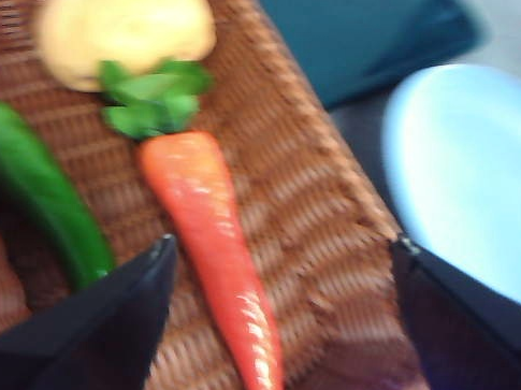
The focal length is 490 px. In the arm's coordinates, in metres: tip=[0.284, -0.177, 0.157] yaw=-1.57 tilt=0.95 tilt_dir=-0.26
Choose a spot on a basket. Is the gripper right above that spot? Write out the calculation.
Basket: pixel (299, 186)
Spot straight below the gripper: (192, 343)
Gap right in the image ≈ 0.047 m
Gap up in the image ≈ 0.079 m
Image right, in the arm's axes = (cos(yaw), sin(yaw)) = (cos(-1.57), sin(-1.57)) = (0.001, -1.000)
Image up, in the arm's axes = (-sin(yaw), cos(yaw)) = (1.000, 0.001)
Move = gap right × image right + gap up × image up = 0.047 × (0.001, -1.000) + 0.079 × (1.000, 0.001) = (0.079, -0.047) m
Goal = tip + move = (0.284, -0.177) + (0.079, -0.047) = (0.363, -0.224) m
Length of the move = √(0.079² + (-0.047)²) = 0.092 m
Lined up (within 0.02 m)? 0.092 ≥ 0.02, so no
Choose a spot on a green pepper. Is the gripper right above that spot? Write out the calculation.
Green pepper: pixel (31, 178)
Spot straight below the gripper: (192, 343)
Gap right in the image ≈ -0.084 m
Gap up in the image ≈ 0.059 m
Image right, in the arm's axes = (cos(yaw), sin(yaw)) = (cos(-1.57), sin(-1.57)) = (0.001, -1.000)
Image up, in the arm's axes = (-sin(yaw), cos(yaw)) = (1.000, 0.001)
Move = gap right × image right + gap up × image up = -0.084 × (0.001, -1.000) + 0.059 × (1.000, 0.001) = (0.059, 0.084) m
Goal = tip + move = (0.284, -0.177) + (0.059, 0.084) = (0.343, -0.093) m
Length of the move = √(0.059² + 0.084²) = 0.103 m
Lined up (within 0.02 m)? 0.103 ≥ 0.02, so no
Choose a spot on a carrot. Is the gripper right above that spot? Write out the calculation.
Carrot: pixel (211, 243)
Spot straight below the gripper: (192, 343)
Gap right in the image ≈ -0.001 m
Gap up in the image ≈ 0.039 m
Image right, in the arm's axes = (cos(yaw), sin(yaw)) = (cos(-1.57), sin(-1.57)) = (0.001, -1.000)
Image up, in the arm's axes = (-sin(yaw), cos(yaw)) = (1.000, 0.001)
Move = gap right × image right + gap up × image up = -0.001 × (0.001, -1.000) + 0.039 × (1.000, 0.001) = (0.039, 0.001) m
Goal = tip + move = (0.284, -0.177) + (0.039, 0.001) = (0.323, -0.176) m
Length of the move = √(0.039² + 0.001²) = 0.039 m
Lined up (within 0.02 m)? 0.039 ≥ 0.02, so no
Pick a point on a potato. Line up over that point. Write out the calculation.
Potato: pixel (128, 17)
Spot straight below the gripper: (192, 343)
Gap right in the image ≈ -0.057 m
Gap up in the image ≈ 0.137 m
Image right, in the arm's axes = (cos(yaw), sin(yaw)) = (cos(-1.57), sin(-1.57)) = (0.001, -1.000)
Image up, in the arm's axes = (-sin(yaw), cos(yaw)) = (1.000, 0.001)
Move = gap right × image right + gap up × image up = -0.057 × (0.001, -1.000) + 0.137 × (1.000, 0.001) = (0.137, 0.057) m
Goal = tip + move = (0.284, -0.177) + (0.137, 0.057) = (0.421, -0.120) m
Length of the move = √(0.137² + 0.057²) = 0.148 m
Lined up before the move (within 0.02 m)? 0.148 ≥ 0.02, so no
